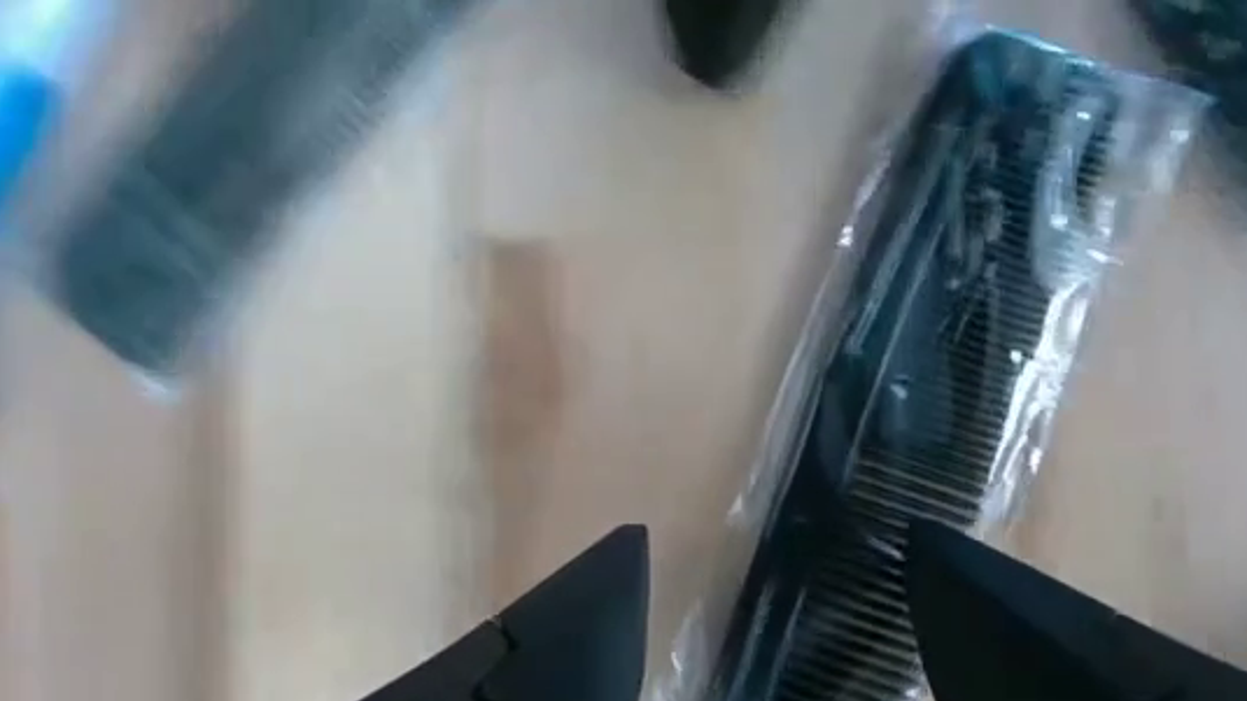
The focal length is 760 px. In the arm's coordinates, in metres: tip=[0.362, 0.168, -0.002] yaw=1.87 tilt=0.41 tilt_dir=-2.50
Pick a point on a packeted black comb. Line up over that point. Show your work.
Packeted black comb: at (914, 443)
Where the gripper would land: (790, 548)
Gap right in the image ≈ 0.018 m
Gap up in the image ≈ 0.015 m
Image right, in the arm's axes = (cos(yaw), sin(yaw)) = (cos(1.87), sin(1.87)) = (-0.295, 0.956)
Image up, in the arm's axes = (-sin(yaw), cos(yaw)) = (-0.956, -0.295)
Move = gap right × image right + gap up × image up = 0.018 × (-0.295, 0.956) + 0.015 × (-0.956, -0.295) = (-0.020, 0.013) m
New position = tip + move = (0.362, 0.168) + (-0.020, 0.013) = (0.342, 0.181) m
Distance to move = √((-0.020)² + 0.013²) = 0.024 m
Lined up to begin with (within 0.02 m)? 0.024 ≥ 0.02, so no
